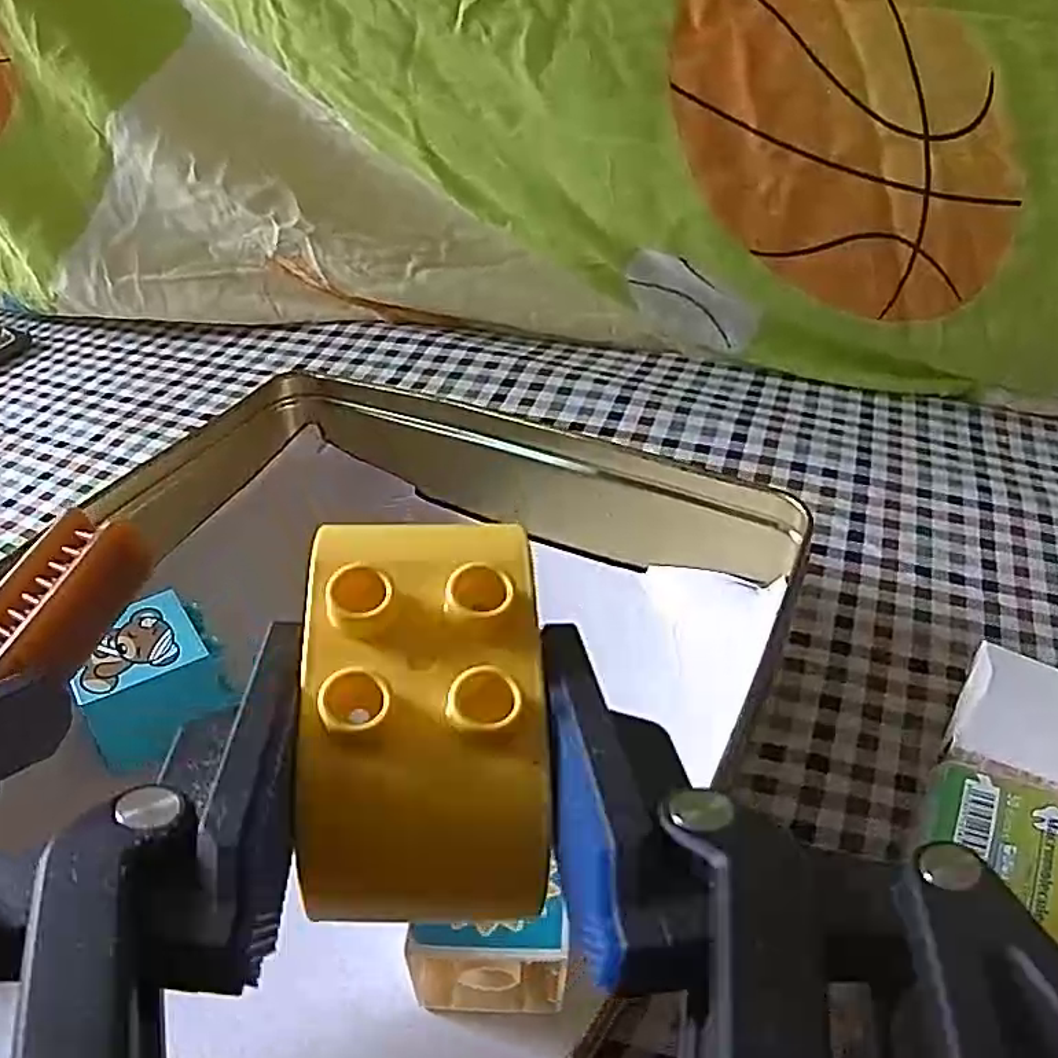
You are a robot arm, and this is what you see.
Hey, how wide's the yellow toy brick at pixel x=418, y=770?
1.2 inches.
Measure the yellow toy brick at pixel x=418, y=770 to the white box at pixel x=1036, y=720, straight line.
7.3 inches.
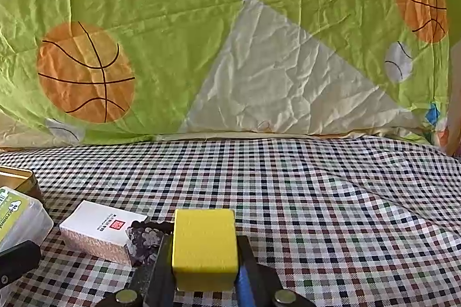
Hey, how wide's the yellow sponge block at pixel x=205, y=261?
1.0 inches.
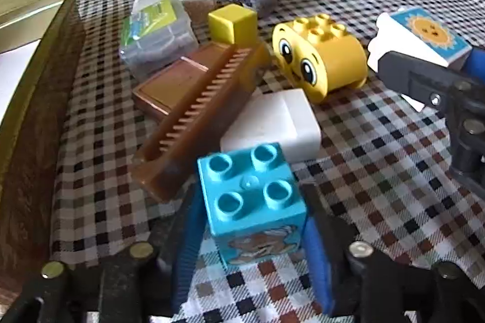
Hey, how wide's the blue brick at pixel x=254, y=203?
1.2 inches.
